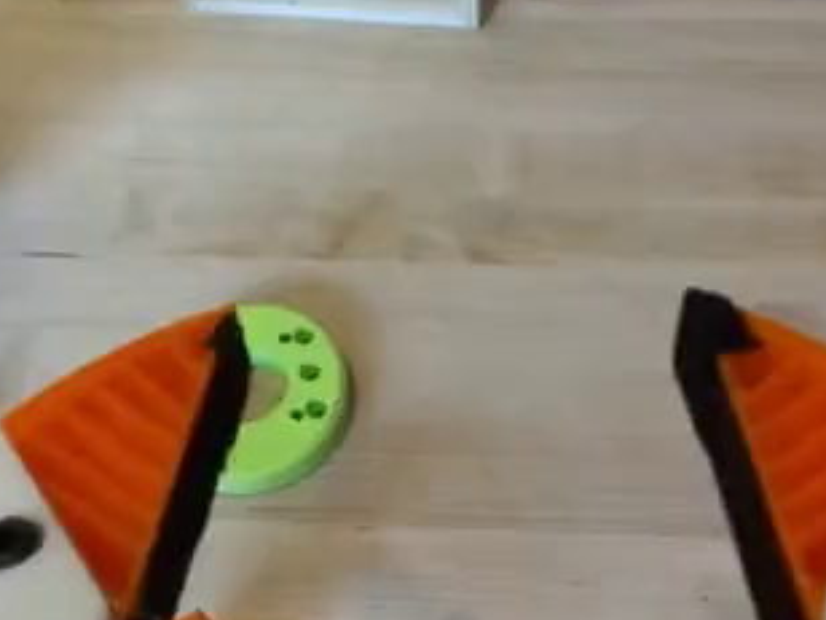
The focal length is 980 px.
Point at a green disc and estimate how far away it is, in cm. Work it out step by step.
Location: (282, 444)
Edges: (278, 488), (299, 315)
Size in the image = √((299 - 278)² + (488 - 315)²) = 174 px
Real size ≈ 8.1 cm
Distance = focal length · real size / size in the image = 980 · 8.1 / 174 = 45.6 cm
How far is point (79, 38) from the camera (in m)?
0.606
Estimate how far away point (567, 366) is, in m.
0.465
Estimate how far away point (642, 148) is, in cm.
53.7
